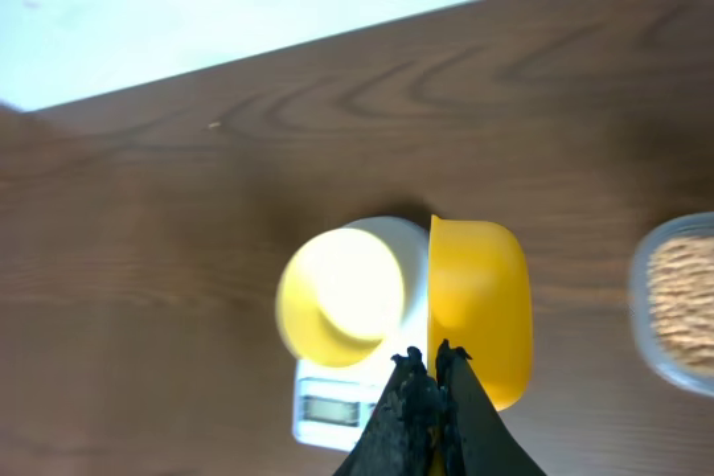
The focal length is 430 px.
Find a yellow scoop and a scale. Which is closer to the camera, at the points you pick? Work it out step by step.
Yellow scoop: pixel (480, 298), depth ≈ 10.9 cm
Scale: pixel (336, 392), depth ≈ 41.1 cm
Comparison: 10.9 < 41.1
Closer: yellow scoop
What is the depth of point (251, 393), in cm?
47.0
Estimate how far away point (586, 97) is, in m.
0.41
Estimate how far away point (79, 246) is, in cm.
64.6
